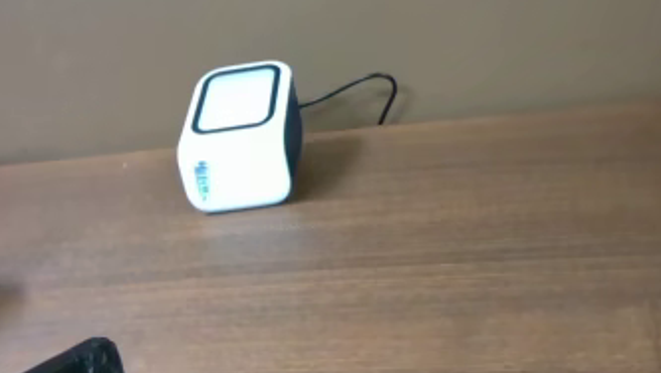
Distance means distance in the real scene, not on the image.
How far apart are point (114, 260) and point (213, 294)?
11.4cm

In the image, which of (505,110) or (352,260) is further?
(505,110)

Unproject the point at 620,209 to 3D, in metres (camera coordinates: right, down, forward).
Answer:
(0.204, 0.017, 0.431)

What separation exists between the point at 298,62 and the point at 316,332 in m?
0.326

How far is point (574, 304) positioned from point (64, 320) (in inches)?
13.41

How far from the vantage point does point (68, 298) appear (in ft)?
1.644

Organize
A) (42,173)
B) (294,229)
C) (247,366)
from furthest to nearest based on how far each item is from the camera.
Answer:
1. (42,173)
2. (294,229)
3. (247,366)

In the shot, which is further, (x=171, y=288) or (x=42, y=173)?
(x=42, y=173)

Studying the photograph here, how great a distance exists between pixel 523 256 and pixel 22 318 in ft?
1.142

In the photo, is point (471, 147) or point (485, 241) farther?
point (471, 147)

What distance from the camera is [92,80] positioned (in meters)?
0.714

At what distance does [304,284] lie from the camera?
448mm

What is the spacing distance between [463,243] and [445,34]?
0.242 meters

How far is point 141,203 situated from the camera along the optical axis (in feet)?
2.011

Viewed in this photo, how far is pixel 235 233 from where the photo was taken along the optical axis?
0.528m

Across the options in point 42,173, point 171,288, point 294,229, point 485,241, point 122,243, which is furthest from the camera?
point 42,173

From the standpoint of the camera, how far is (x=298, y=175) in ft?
1.939

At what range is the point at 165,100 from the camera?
0.706 m

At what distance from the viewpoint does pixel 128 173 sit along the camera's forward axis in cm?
68.0

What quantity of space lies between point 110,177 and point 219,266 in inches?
9.54

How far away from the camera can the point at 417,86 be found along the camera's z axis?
631 mm

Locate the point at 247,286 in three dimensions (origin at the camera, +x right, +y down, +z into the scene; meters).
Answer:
(-0.054, 0.068, 0.462)

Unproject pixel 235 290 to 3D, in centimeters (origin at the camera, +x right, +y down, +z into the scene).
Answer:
(-6.2, 7.0, 46.1)
